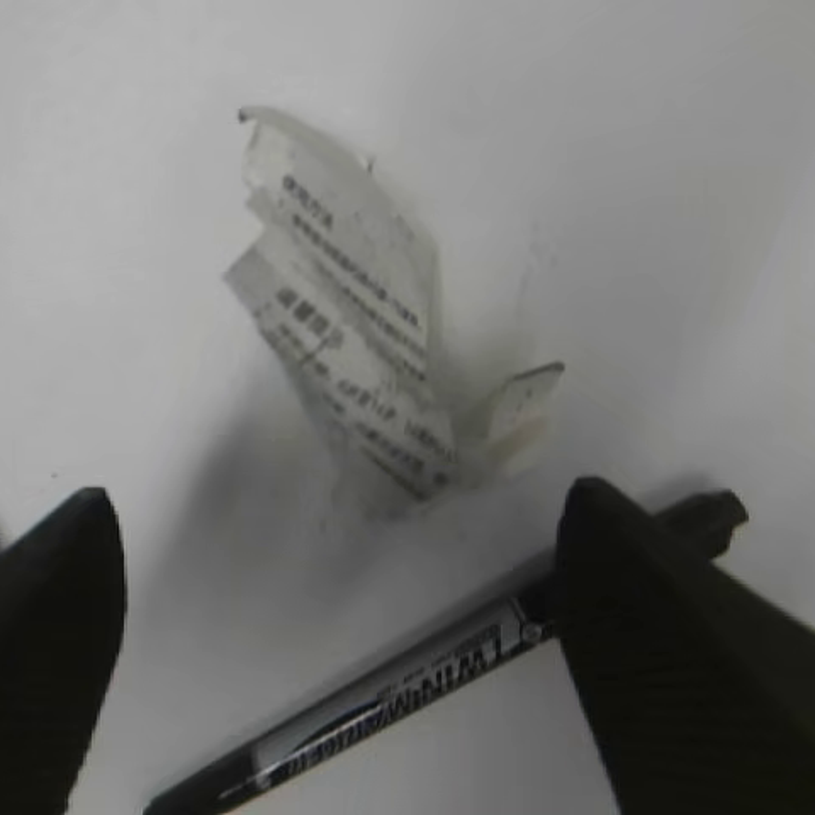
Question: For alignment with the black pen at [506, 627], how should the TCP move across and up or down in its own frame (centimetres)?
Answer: You'd move 3.3 centimetres right and 4.2 centimetres down.

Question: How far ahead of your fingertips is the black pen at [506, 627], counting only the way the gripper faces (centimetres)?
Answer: About 3.1 centimetres along the axis.

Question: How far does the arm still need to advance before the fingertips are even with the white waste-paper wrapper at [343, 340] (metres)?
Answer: Something like 0.014 metres.

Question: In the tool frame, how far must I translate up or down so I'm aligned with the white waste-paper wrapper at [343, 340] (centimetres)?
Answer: Move the gripper 2.8 centimetres up.

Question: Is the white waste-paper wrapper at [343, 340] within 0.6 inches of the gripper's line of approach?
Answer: no

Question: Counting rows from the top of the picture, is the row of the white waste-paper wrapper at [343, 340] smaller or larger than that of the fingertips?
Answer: The row number is smaller for the white waste-paper wrapper at [343, 340].

